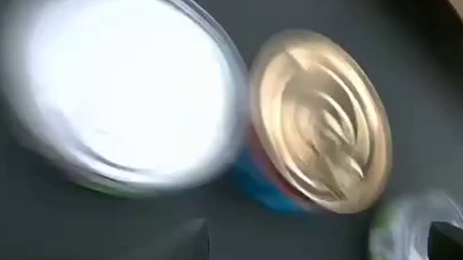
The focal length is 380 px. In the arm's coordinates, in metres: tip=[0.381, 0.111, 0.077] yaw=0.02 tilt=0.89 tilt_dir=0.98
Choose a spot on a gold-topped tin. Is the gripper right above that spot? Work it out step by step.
Gold-topped tin: at (321, 123)
Going straight down, the gripper lands at: (206, 256)
Offset right in the picture ≈ 0.031 m
Offset up in the picture ≈ 0.058 m
Picture right, in the arm's axes = (cos(yaw), sin(yaw)) = (cos(0.02), sin(0.02)) = (1.000, 0.020)
Picture up, in the arm's axes = (-sin(yaw), cos(yaw)) = (-0.020, 1.000)
Move = offset right × picture right + offset up × picture up = 0.031 × (1.000, 0.020) + 0.058 × (-0.020, 1.000) = (0.030, 0.059) m
Target = tip + move = (0.381, 0.111) + (0.030, 0.059) = (0.411, 0.170) m
Length of the move = √(0.030² + 0.059²) = 0.066 m
Lined up (within 0.02 m)? 0.066 ≥ 0.02, so no
